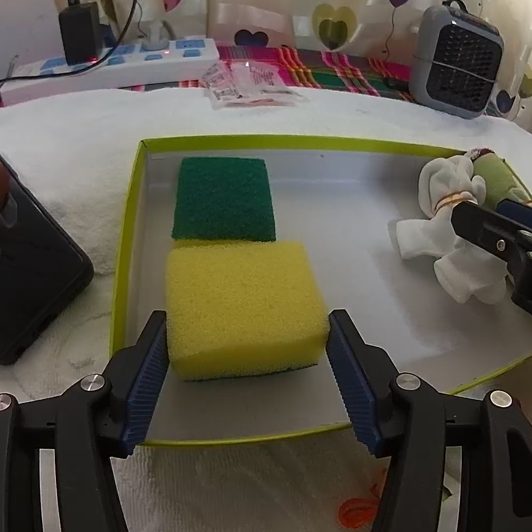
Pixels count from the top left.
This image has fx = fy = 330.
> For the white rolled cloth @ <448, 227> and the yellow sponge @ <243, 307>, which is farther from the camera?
The white rolled cloth is further.
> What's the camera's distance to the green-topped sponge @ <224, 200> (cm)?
It's roughly 15.4 cm from the lens.
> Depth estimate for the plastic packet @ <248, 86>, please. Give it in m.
I'd estimate 0.278 m.
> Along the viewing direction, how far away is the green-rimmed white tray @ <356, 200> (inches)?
It's roughly 7.8 in from the lens.
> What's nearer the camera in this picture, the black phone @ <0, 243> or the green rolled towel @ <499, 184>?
The black phone.
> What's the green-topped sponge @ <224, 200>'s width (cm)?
About 4.5 cm, judging by the image.
